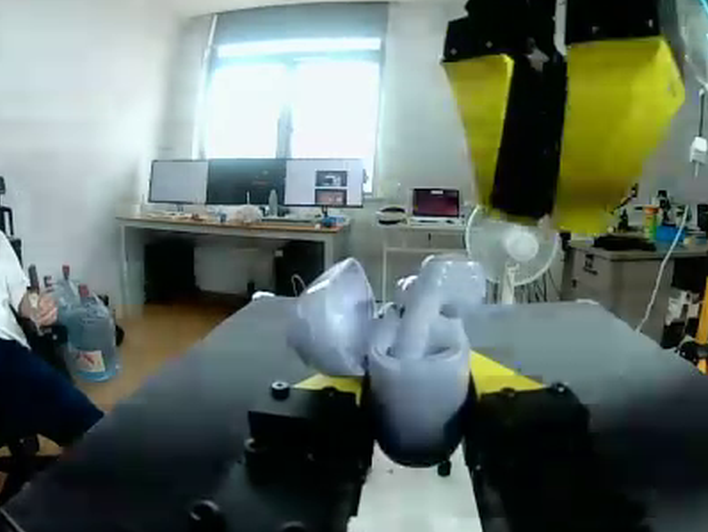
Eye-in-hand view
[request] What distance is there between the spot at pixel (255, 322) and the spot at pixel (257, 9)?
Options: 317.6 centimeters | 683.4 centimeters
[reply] 317.6 centimeters
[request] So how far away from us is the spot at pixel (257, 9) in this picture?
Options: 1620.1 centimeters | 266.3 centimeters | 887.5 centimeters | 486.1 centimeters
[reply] 266.3 centimeters
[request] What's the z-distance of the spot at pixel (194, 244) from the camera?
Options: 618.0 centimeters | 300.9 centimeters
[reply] 300.9 centimeters
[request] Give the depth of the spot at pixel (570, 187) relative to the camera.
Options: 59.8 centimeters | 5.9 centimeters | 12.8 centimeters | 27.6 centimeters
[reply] 5.9 centimeters
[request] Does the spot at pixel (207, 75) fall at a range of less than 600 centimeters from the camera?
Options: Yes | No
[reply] Yes
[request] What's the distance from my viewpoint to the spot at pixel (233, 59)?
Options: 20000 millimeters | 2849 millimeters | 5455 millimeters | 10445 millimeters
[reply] 2849 millimeters
